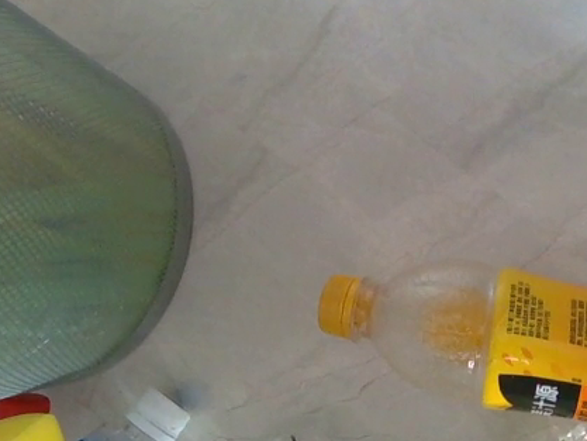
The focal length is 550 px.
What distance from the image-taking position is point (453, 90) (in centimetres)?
30.1

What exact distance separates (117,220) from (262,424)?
13.9 centimetres

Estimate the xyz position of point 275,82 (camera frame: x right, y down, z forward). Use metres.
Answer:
(-0.011, -0.085, 0.345)

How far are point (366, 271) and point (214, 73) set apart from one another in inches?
6.45

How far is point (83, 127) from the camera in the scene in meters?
0.258

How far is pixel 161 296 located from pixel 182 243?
1.37 inches

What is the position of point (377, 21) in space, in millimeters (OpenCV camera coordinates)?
(50, -117, 325)

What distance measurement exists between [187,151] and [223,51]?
0.225ft

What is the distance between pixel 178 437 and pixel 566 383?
0.744 feet

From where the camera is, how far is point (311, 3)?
0.344m

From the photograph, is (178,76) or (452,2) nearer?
(452,2)

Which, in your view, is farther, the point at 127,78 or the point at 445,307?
the point at 127,78

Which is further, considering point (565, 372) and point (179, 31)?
point (179, 31)

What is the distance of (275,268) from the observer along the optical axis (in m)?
0.326

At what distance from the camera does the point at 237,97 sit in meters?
0.354

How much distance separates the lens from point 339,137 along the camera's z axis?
0.323m

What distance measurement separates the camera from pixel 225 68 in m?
0.361

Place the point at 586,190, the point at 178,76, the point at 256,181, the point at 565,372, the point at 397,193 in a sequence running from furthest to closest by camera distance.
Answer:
1. the point at 178,76
2. the point at 256,181
3. the point at 397,193
4. the point at 586,190
5. the point at 565,372

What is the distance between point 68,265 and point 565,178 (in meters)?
0.245

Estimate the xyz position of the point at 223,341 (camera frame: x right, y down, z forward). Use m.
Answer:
(-0.042, 0.072, 0.332)

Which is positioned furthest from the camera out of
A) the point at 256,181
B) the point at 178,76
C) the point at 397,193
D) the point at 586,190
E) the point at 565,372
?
the point at 178,76

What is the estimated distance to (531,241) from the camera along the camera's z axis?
274 millimetres

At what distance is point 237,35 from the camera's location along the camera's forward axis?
36.1 cm
